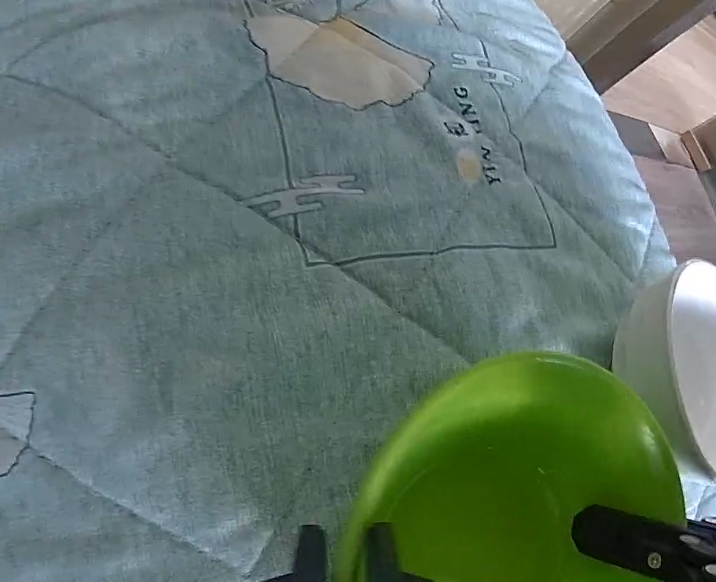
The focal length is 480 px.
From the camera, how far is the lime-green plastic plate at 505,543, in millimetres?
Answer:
I'd estimate 149 millimetres.
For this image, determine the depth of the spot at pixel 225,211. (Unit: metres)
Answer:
I'd estimate 0.158 metres.
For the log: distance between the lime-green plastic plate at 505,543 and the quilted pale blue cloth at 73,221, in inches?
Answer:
Best guess: 7.4 inches.
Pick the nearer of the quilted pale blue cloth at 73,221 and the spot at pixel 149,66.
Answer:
Pretty sure it's the quilted pale blue cloth at 73,221.
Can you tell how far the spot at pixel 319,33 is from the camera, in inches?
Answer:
The camera is 8.1 inches from the spot at pixel 319,33.
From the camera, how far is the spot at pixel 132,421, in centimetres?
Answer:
Depth: 12.5 centimetres.
